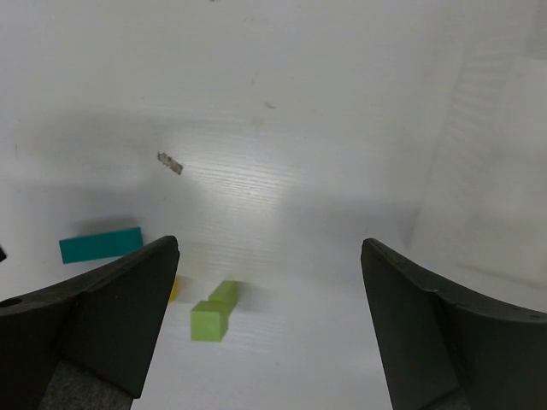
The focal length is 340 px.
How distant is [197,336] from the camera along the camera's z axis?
26.5 centimetres

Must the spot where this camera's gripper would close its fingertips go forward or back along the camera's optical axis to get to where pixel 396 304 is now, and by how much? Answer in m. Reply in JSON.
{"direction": "back", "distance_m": 0.045}

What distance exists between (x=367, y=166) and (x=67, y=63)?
323mm

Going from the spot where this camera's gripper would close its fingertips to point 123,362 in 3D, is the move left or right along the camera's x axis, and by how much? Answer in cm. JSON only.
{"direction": "left", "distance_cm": 4.2}

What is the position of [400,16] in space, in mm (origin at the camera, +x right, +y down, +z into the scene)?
(109, -170, 303)

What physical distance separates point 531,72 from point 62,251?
0.469 meters

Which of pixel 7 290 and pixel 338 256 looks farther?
pixel 7 290

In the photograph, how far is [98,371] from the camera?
87mm

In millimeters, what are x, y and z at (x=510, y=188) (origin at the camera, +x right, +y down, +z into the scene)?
(208, -13, 300)

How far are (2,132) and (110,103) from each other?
129mm

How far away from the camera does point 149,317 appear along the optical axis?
119mm

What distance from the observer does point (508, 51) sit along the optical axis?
0.294 metres

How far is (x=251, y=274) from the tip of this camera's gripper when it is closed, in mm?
194

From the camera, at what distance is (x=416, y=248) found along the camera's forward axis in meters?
0.314

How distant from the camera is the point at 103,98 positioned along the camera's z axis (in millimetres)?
341

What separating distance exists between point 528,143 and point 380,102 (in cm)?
13.5

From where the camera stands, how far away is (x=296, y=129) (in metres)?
0.321

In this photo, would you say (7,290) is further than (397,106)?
Yes

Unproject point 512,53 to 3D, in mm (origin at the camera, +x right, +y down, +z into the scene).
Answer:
(205, -132, 293)

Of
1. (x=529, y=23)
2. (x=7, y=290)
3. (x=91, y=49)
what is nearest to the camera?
(x=529, y=23)

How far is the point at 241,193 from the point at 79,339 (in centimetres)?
25.6

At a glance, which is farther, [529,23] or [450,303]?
[529,23]

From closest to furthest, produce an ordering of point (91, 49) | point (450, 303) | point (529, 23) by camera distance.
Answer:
point (450, 303) → point (529, 23) → point (91, 49)

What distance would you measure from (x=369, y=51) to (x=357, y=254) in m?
0.190

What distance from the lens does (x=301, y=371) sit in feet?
1.097

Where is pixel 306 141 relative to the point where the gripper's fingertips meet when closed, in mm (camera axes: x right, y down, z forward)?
(30, -77, 171)

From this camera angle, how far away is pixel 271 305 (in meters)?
0.334
